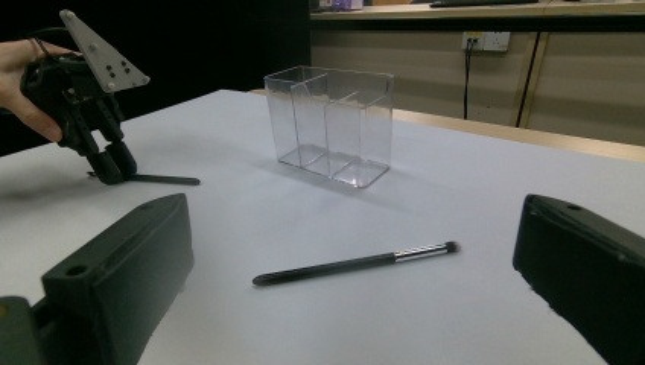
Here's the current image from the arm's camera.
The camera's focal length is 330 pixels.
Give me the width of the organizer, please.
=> Around 13.4 cm across.
